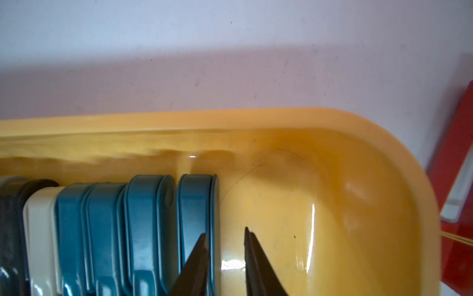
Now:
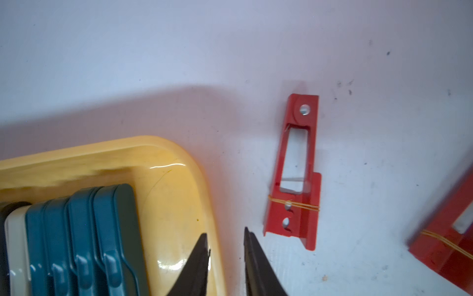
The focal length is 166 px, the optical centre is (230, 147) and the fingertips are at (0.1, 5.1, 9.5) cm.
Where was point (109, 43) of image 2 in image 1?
out of view
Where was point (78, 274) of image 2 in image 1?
[133, 295]
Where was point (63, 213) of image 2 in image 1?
[115, 207]
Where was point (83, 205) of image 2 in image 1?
[147, 200]
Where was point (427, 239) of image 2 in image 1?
out of view
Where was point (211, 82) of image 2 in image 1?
[343, 43]
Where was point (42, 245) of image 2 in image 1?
[81, 247]
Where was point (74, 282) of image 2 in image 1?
out of view
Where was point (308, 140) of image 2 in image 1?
out of view
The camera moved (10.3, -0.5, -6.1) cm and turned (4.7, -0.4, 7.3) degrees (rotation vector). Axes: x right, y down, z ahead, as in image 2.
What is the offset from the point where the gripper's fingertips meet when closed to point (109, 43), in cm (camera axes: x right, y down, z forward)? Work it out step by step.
Match in image 1: out of view, so can't triangulate
Estimated depth ≈ 21.0 cm
Right of the camera ≈ -15.4 cm
Down from the camera ≈ -12.4 cm
Offset = (right, down, depth) − fingertips = (-15.4, -12.4, 21.0) − (0.1, 5.1, 9.5) = (-15.5, -17.5, 11.5) cm
Between the fingers? no
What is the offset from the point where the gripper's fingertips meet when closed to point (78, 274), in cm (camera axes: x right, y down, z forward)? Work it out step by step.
Match in image 1: (133, 295)
Lens distortion: small
With the camera's turn undone = (133, 295) rotated by (-4.7, 0.4, -7.3) degrees = (148, 333)
Shift in x = 148 − 78 = 70 px
Pixels from centre = 148 − 230 = -82 px
Depth = (focal length × move right − pixels from centre × move ahead) ÷ shift = (166 × 10.3 − (-82) × (-6.1)) ÷ 70 = (1709.8 − 500.2) ÷ 70 = 1209.6 ÷ 70 = 17.3 cm
Right of the camera ≈ -15.9 cm
Down from the camera ≈ 12.4 cm
Offset = (right, down, depth) − fingertips = (-15.9, 12.4, 17.3) − (0.1, 5.1, 9.5) = (-16.0, 7.3, 7.8) cm
Between the fingers? no
